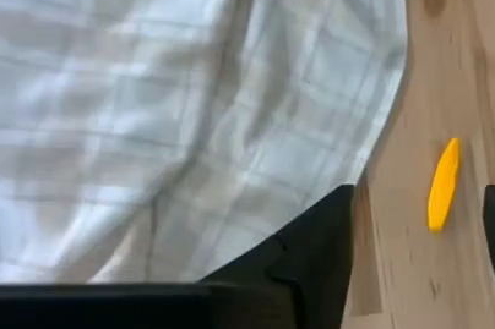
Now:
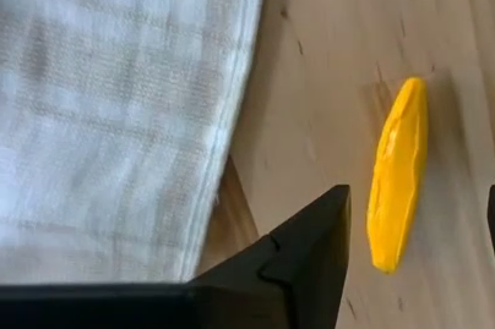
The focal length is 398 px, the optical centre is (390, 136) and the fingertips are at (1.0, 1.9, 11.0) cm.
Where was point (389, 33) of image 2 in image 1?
[443, 120]
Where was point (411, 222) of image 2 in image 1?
[450, 205]
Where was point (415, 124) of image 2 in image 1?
[455, 159]
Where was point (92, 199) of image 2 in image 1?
[302, 173]
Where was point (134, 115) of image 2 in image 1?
[327, 138]
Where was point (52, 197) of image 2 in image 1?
[285, 168]
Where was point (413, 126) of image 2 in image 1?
[454, 160]
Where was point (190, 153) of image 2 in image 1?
[349, 159]
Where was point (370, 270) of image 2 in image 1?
[426, 232]
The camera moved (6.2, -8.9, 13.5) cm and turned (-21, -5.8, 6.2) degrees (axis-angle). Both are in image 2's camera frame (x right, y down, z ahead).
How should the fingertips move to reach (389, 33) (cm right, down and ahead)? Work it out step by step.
Match in image 1: (443, 120)
Lens distortion: small
Without the rotation = (443, 120) rotated by (21, 5.8, -6.2) degrees = (481, -46)
Parallax in x = 481 - 389 = 92 px
Pixels from centre = 481 - 390 = 91 px
Depth = (focal length × move right - pixels from centre × move ahead) / parallax = (398 × 6.2 - 91 × 13.5) / 92 = (2467.6 - 1228.5) / 92 = 1239.1 / 92 = 13.5 cm
Right of the camera = (x - centre x) × depth / focal length = (389 - 390) × 13.5 / 398 = 0.0 cm
Down from the camera = (y - centre y) × depth / focal length = (33 - 136) × 13.5 / 398 = -3.5 cm
Offset = (right, down, depth) - fingertips = (0.0, -3.5, 13.5) - (1.0, 1.9, 11.0) = (-1.0, -5.4, 2.5) cm
Is that point where the fingertips would close? no
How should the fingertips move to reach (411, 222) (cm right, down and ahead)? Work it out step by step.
Match in image 1: (450, 205)
Lens distortion: small
Without the rotation = (450, 205) rotated by (21, 5.8, -6.2) degrees = (492, 48)
Parallax in y = 48 - 222 = -174 px
Pixels from centre = 48 - 136 = -88 px
Depth = (focal length × move down - pixels from centre × move ahead) / parallax = (398 × (-8.9) - (-88) × 13.5) / (-174) = (-3542.2 - (-1188)) / (-174) = -2354.2 / (-174) = 13.5 cm
Right of the camera = (x - centre x) × depth / focal length = (411 - 390) × 13.5 / 398 = 0.7 cm
Down from the camera = (y - centre y) × depth / focal length = (222 - 136) × 13.5 / 398 = 2.9 cm
Offset = (right, down, depth) - fingertips = (0.7, 2.9, 13.5) - (1.0, 1.9, 11.0) = (-0.3, 1.0, 2.5) cm
Is that point where the fingertips would close? no
